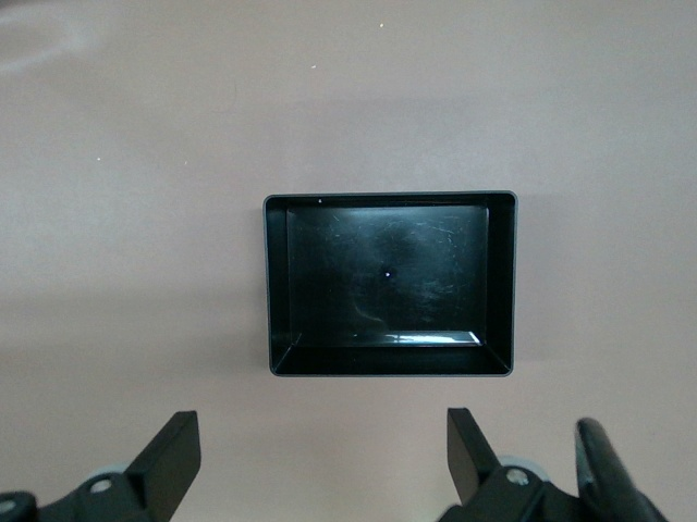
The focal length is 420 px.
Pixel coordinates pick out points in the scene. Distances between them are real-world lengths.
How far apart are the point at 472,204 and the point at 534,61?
0.218 m

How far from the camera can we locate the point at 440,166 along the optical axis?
617mm

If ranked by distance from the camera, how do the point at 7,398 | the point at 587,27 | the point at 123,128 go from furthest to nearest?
the point at 7,398 → the point at 123,128 → the point at 587,27

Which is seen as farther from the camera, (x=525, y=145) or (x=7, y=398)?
(x=7, y=398)

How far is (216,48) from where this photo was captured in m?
0.616

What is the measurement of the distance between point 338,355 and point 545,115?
457 mm

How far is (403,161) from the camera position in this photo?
24.36 inches

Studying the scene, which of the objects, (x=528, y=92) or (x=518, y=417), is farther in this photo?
(x=518, y=417)

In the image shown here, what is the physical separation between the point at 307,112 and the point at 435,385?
0.457 metres

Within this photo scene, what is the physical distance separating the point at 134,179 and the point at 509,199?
1.800 feet

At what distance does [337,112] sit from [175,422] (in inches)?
21.77

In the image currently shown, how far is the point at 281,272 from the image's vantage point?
24.49 inches

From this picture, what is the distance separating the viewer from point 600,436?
14.3 centimetres

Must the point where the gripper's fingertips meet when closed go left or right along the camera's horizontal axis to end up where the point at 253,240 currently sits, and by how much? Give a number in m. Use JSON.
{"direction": "left", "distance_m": 0.139}

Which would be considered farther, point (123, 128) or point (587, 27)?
point (123, 128)

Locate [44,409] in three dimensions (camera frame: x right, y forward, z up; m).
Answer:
(-0.512, 0.695, -0.245)

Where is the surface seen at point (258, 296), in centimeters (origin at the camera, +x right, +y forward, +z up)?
(-14.4, 65.5, -5.2)

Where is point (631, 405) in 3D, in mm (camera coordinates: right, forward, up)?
(428, 638, -218)

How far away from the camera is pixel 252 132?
62.7 centimetres

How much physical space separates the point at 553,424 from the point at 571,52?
1.808 feet

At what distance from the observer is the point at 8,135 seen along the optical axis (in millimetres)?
650

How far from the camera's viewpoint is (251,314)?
65.9 cm

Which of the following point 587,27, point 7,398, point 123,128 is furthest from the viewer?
point 7,398

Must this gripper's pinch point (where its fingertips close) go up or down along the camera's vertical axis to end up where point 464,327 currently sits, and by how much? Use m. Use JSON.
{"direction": "down", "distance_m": 0.039}

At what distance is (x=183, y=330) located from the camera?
26.27 inches

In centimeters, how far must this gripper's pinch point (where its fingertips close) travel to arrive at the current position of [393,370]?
42.1

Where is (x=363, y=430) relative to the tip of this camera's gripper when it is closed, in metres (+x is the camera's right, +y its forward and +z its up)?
(0.030, 0.505, -0.207)
